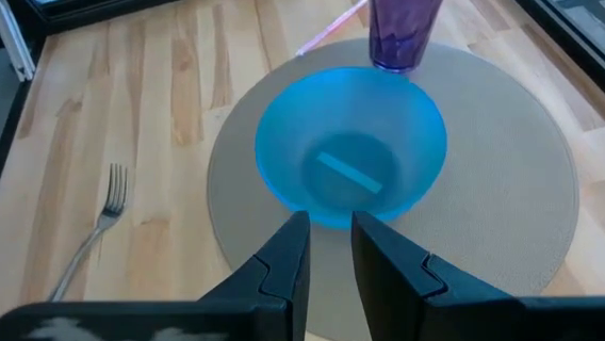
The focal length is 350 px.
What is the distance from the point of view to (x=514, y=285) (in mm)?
285

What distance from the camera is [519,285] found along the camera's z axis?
0.284 meters

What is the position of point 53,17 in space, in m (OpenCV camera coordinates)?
(-0.430, -0.265, 0.594)

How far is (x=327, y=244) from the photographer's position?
1.076 ft

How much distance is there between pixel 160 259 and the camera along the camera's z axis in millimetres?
349

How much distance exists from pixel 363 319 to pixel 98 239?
0.289 meters

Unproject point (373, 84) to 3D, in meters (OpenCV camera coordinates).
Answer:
(0.072, -0.087, 0.351)

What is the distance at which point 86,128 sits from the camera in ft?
1.528

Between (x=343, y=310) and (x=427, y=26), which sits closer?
(x=343, y=310)

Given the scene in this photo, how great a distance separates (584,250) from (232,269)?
1.020 ft

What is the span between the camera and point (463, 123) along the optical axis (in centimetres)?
37.5

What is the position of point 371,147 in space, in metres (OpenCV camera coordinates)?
(0.074, -0.025, 0.373)

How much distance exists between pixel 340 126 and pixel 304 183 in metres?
0.077

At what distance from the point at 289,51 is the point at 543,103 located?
316 millimetres

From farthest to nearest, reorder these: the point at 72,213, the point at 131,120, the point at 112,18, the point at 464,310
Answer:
the point at 112,18
the point at 131,120
the point at 72,213
the point at 464,310

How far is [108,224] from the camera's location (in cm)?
38.0

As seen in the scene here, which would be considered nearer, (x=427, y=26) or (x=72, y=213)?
(x=427, y=26)

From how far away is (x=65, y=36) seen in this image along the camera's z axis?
0.592 m

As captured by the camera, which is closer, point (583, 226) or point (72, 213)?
point (583, 226)

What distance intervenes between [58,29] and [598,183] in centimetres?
79.9

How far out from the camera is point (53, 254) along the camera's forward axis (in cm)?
37.2

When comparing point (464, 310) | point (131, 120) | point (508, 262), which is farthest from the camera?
point (131, 120)

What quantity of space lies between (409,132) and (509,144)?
0.356 ft
